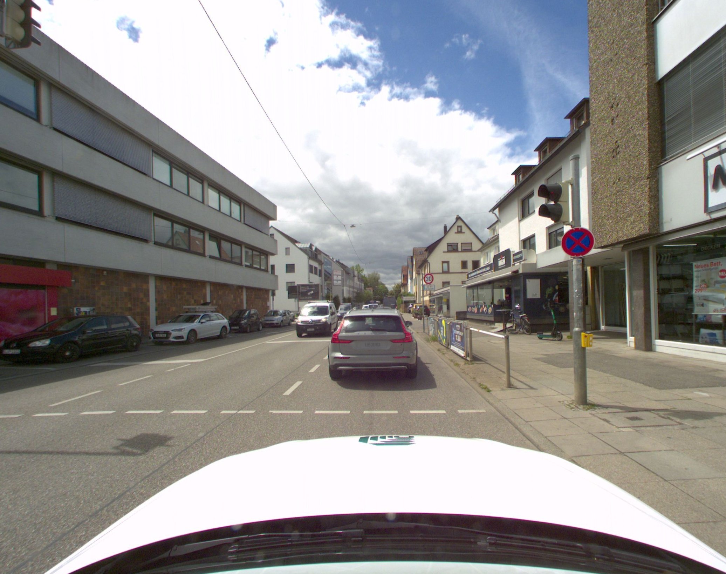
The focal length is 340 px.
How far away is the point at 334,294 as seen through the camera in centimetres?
7295

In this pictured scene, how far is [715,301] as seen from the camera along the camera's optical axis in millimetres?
6960

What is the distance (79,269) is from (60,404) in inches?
499

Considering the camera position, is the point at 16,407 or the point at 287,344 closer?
the point at 16,407

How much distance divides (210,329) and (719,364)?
18700 mm

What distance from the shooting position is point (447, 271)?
1874 inches

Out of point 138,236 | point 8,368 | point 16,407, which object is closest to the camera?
point 16,407

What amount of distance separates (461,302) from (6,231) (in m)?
29.3

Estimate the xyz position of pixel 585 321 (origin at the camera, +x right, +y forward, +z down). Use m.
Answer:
(9.93, 14.54, 1.54)

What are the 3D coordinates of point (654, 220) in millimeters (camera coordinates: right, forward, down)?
(6854, 7702, -1546)

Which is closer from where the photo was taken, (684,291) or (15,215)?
(684,291)

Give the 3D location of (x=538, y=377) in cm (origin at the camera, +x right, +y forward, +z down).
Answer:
(336, 625, 172)

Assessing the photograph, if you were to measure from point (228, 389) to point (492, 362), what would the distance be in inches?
236

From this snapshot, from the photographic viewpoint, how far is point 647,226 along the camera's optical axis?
774 centimetres

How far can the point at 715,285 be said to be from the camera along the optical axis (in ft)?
22.7

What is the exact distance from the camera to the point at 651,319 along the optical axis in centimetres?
844

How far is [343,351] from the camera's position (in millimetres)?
6384

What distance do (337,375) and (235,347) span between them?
8602 mm

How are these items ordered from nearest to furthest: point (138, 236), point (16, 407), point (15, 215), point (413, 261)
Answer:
point (16, 407)
point (15, 215)
point (138, 236)
point (413, 261)

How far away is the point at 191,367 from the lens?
9.23 metres

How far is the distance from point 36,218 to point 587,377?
19289 mm

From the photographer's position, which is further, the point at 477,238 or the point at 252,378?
the point at 477,238

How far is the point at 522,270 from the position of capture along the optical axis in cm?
1514
